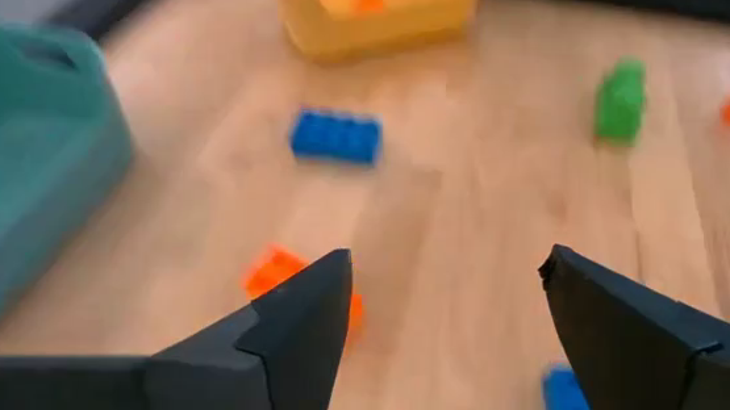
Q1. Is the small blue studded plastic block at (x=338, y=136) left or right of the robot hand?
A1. Left

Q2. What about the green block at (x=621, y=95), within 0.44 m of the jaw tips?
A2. Yes

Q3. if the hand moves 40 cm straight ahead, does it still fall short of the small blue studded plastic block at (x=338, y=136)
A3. No

